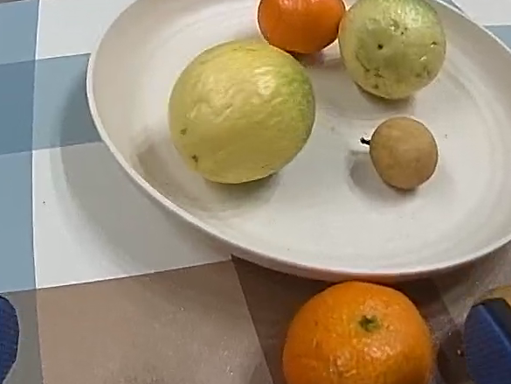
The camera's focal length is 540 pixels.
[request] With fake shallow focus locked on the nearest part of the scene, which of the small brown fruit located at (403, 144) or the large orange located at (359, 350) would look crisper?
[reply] the large orange
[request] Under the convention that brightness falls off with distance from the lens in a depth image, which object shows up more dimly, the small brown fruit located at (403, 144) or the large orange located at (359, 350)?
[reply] the small brown fruit
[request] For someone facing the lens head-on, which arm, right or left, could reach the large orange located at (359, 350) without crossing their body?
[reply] left
